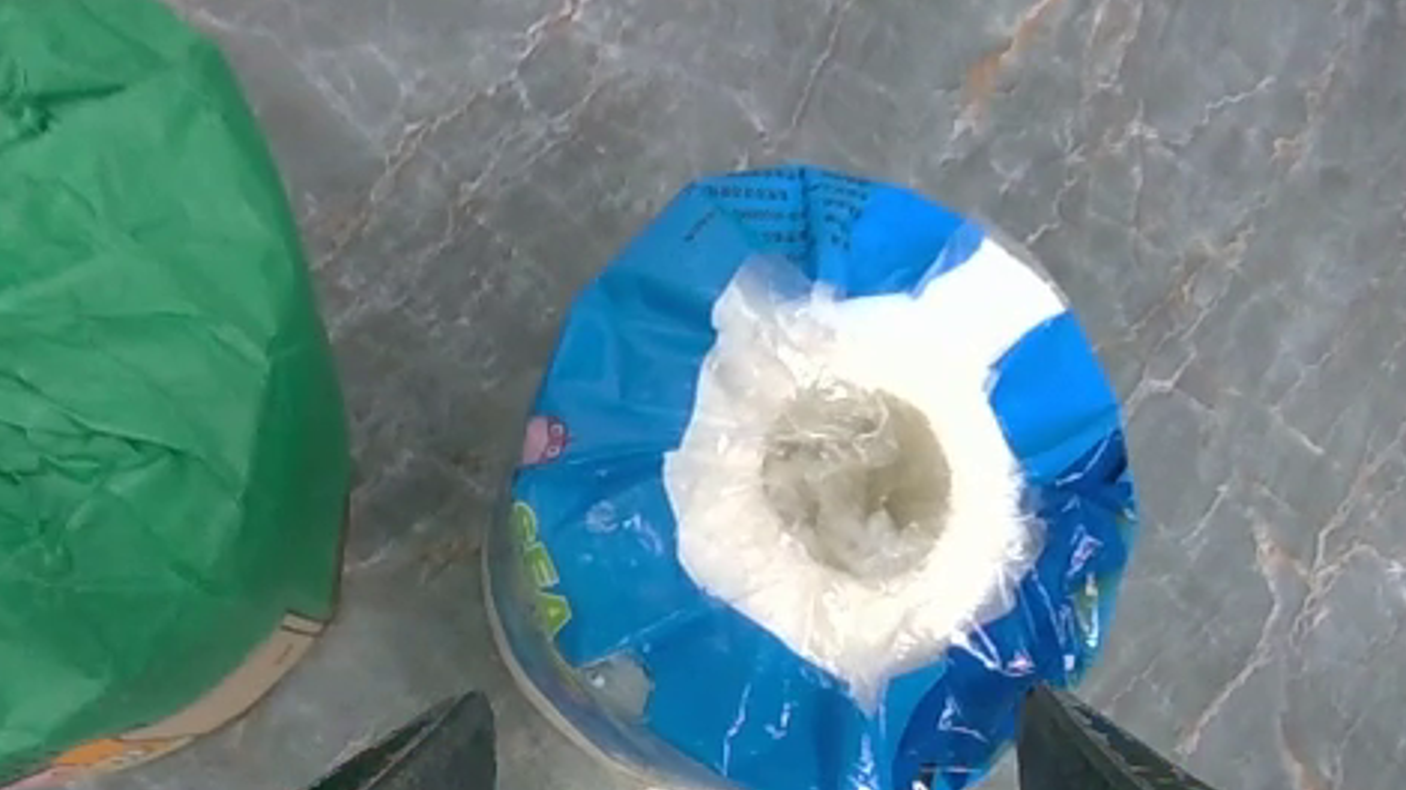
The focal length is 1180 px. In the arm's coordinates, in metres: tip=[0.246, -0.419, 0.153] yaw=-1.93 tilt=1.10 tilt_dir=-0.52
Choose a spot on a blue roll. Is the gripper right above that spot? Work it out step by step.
Blue roll: pixel (686, 668)
Going straight down, the gripper lands at: (687, 739)
Error right in the picture ≈ -0.001 m
Error up in the picture ≈ 0.010 m
Picture right, in the arm's axes = (cos(yaw), sin(yaw)) = (cos(-1.93), sin(-1.93)) = (-0.352, -0.936)
Picture up, in the arm's axes = (-sin(yaw), cos(yaw)) = (0.936, -0.352)
Move = error right × picture right + error up × picture up = -0.001 × (-0.352, -0.936) + 0.010 × (0.936, -0.352) = (0.010, -0.003) m
Goal = tip + move = (0.246, -0.419) + (0.010, -0.003) = (0.256, -0.422) m
Length of the move = √(0.010² + (-0.003)²) = 0.010 m
Lined up (within 0.02 m)? 0.010 < 0.02, so yes
